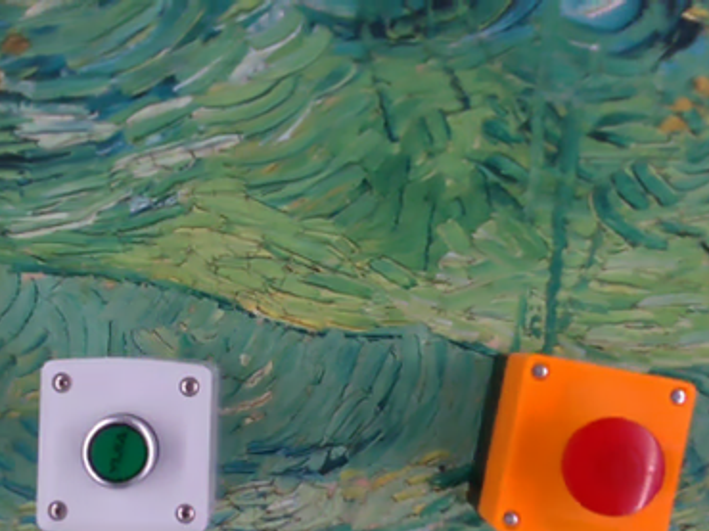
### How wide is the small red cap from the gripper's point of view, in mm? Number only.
40

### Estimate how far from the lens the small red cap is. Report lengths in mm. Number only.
345

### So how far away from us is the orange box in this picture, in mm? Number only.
345

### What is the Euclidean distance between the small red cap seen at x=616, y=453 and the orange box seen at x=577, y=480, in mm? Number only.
19

